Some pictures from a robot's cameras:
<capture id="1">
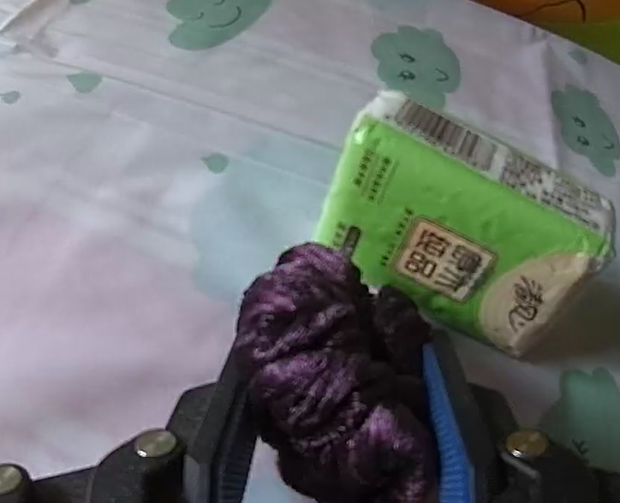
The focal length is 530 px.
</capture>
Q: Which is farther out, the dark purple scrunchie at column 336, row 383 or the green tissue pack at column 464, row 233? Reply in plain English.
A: The more distant is the green tissue pack.
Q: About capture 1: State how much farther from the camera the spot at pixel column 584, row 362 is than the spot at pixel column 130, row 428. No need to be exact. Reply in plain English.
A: Something like 3 cm.
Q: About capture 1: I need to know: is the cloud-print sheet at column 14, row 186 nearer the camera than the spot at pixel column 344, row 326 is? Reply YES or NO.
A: NO
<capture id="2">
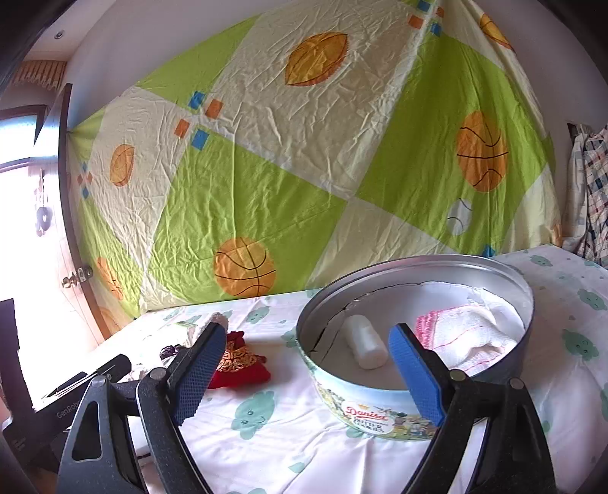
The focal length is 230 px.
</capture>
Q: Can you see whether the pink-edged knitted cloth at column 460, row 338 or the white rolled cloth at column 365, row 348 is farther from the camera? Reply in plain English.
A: It would be the white rolled cloth.
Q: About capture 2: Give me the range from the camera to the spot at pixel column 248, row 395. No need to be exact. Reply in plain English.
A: 23 cm from the camera.
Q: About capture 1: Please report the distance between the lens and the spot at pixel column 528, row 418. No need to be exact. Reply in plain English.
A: I'd say 14 cm.
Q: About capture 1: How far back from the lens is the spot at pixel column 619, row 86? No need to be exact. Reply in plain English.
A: Roughly 26 cm.
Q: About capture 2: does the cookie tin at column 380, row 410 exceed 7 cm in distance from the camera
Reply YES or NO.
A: YES
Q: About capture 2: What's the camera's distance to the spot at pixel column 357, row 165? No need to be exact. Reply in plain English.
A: About 38 cm from the camera.
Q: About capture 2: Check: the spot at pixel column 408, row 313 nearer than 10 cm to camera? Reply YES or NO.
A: NO
